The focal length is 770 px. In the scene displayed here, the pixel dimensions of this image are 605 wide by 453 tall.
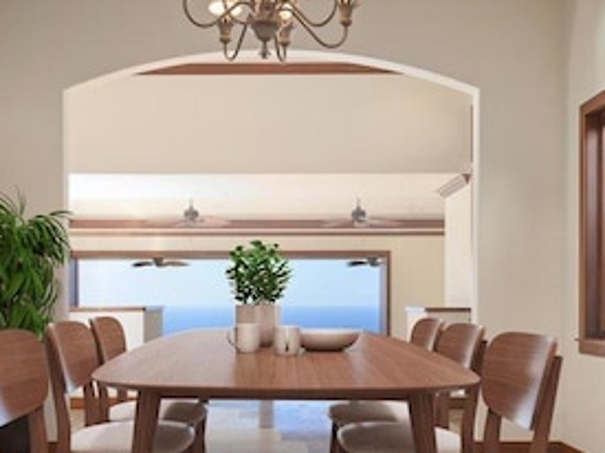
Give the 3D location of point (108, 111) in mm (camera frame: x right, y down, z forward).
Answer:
(-1977, -1158, 7904)

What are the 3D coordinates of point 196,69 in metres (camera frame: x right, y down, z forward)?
(-0.89, -1.30, 6.57)

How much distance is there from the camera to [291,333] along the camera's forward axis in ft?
8.30

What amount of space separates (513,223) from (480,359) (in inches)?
89.2

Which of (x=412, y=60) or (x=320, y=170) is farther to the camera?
(x=320, y=170)

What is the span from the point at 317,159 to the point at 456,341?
521 cm

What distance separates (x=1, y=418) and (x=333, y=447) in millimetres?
1936

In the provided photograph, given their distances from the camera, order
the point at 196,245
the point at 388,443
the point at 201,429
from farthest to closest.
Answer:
the point at 196,245 > the point at 201,429 > the point at 388,443

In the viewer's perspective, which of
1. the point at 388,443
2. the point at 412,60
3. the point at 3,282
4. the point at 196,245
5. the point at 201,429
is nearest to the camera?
the point at 388,443

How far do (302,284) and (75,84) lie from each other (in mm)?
8165

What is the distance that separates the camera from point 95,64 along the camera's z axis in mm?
4695

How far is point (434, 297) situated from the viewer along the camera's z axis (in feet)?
41.0

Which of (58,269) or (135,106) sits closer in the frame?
(58,269)

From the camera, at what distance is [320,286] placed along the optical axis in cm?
1273

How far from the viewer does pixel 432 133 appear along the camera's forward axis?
8230 mm

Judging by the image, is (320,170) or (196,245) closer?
(320,170)

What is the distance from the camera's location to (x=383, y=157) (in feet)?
26.8

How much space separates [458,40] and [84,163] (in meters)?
4.66

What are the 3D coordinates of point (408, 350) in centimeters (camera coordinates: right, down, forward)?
(37, 44, 269)

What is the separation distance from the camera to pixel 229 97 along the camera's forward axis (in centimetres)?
771

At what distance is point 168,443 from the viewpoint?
2.48 metres

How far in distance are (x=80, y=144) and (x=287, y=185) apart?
3139mm

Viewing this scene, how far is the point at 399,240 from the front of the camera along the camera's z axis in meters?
12.5
